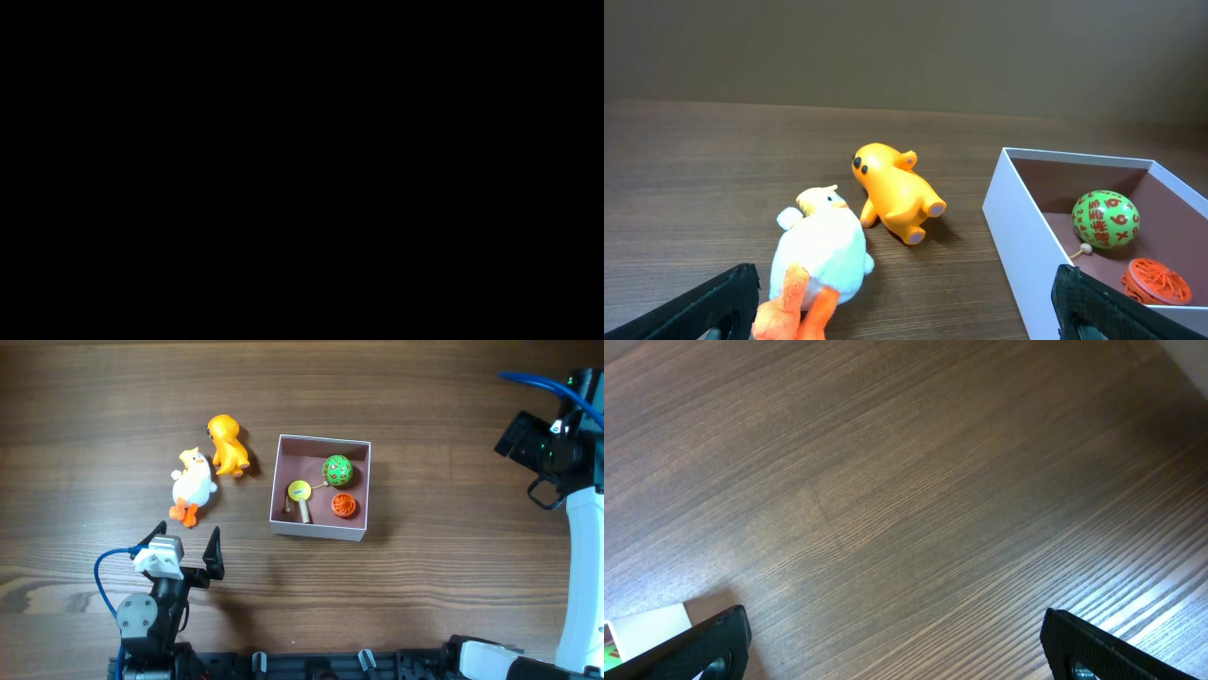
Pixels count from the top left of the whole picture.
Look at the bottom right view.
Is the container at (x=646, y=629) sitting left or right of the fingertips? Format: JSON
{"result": "left"}
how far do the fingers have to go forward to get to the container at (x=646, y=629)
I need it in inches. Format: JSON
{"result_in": 5.7}
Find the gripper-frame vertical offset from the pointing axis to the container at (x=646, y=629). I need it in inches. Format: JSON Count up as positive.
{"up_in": -6.2}
